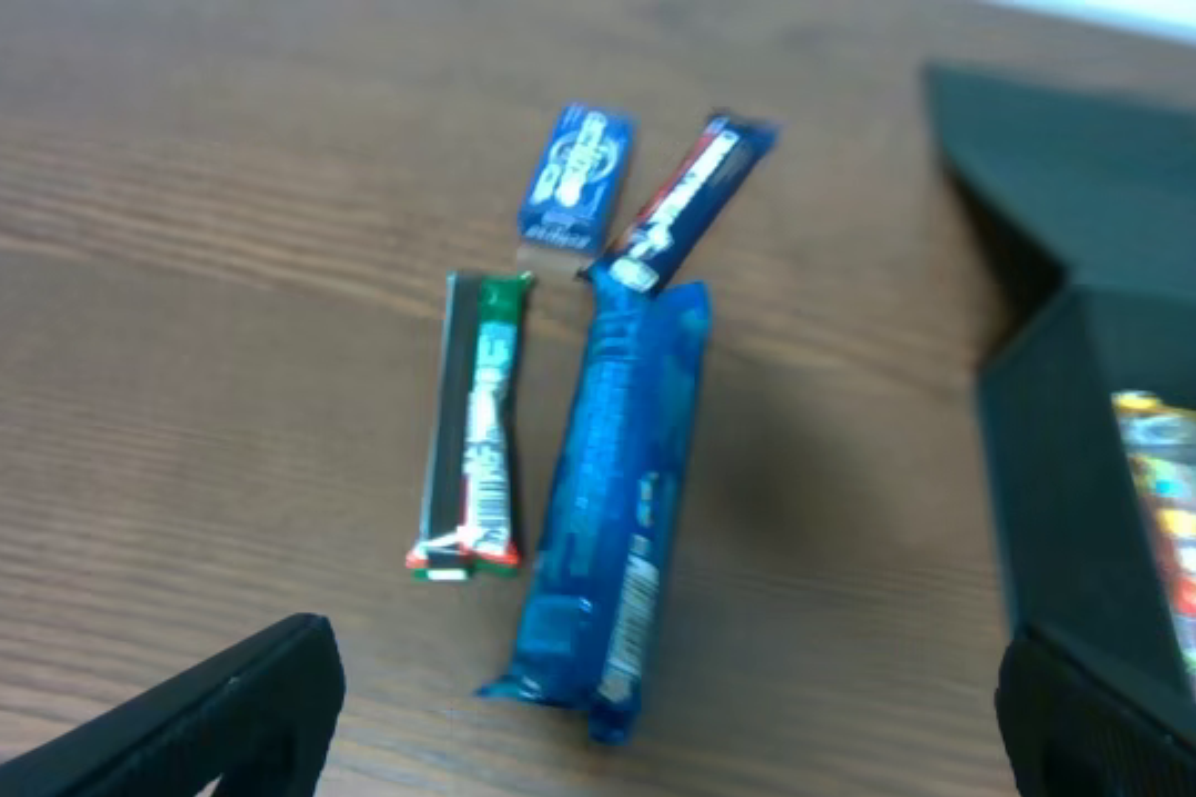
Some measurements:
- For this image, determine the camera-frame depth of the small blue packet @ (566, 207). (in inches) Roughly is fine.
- 13in
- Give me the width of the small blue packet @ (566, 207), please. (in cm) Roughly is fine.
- 4cm
